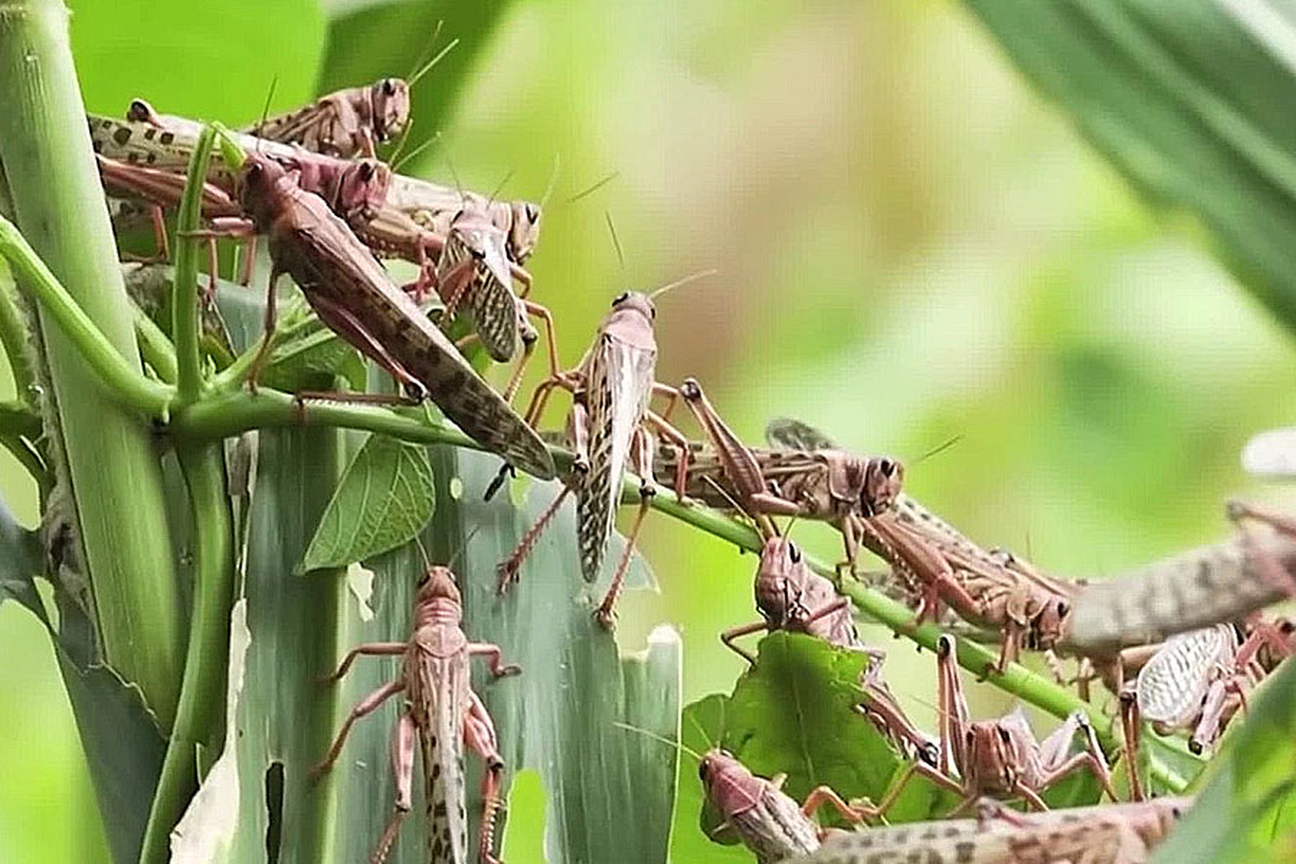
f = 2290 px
Going by longest dimension, the larger of the pale pink grasshopper @ (x=605, y=438) and the green plant stem @ (x=668, y=504) is the green plant stem.
Seen from the camera, the green plant stem @ (x=668, y=504) lies at a depth of 49.5cm.
From the green plant stem @ (x=668, y=504) to the green branch @ (x=189, y=270) it is 12.3cm.
End to end, the green branch @ (x=189, y=270) spans about 5.1cm.
Measured in 3D, the distance from the pale pink grasshopper @ (x=605, y=438) to the broad green leaf @ (x=820, y=727) is 7.7cm.
